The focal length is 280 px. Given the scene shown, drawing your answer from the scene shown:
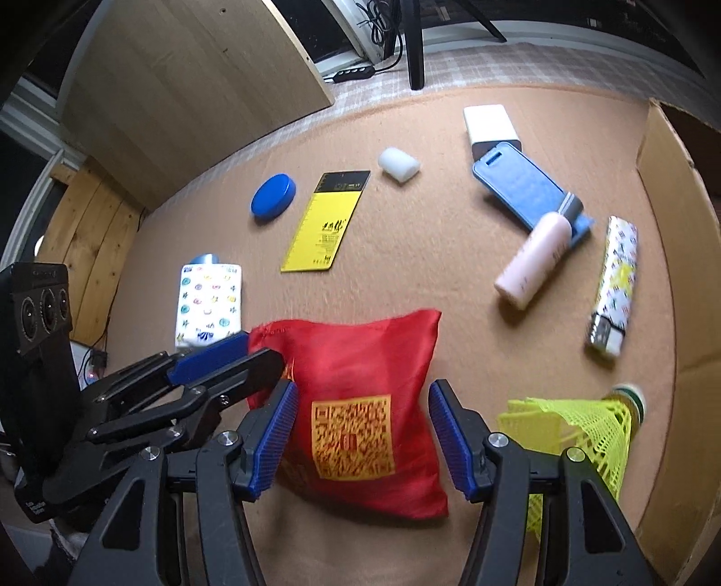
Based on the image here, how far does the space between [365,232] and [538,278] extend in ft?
0.390

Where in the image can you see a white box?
[490, 124]

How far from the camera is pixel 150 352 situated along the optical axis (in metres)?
0.301

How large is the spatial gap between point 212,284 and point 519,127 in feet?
0.926

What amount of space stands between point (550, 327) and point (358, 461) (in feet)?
0.376

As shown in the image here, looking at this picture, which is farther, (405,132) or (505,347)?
(405,132)

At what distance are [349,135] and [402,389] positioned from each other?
0.246 m

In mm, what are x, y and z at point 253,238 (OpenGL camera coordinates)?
(-104, 70, -249)

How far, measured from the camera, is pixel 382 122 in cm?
22.4

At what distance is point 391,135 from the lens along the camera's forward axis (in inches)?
8.36

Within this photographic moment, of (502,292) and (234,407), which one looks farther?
(234,407)

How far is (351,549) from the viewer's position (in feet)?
0.414

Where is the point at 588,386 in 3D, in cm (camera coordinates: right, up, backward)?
(11.4, -3.8, -10.2)

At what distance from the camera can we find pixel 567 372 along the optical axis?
11.0 centimetres

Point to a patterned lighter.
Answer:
[615, 284]

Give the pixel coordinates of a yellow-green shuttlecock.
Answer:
(581, 428)

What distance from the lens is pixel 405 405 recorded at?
0.343 ft

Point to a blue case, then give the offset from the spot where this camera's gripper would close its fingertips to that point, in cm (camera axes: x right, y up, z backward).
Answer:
[518, 189], offset (9.2, 10.9, -0.5)

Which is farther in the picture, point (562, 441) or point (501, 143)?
point (501, 143)

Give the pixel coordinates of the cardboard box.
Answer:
(676,235)

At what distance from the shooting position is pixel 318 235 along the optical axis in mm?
209

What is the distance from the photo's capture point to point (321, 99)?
27.7 cm

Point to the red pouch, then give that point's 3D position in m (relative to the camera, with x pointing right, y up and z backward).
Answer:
[361, 388], at (0.000, -0.031, -0.111)
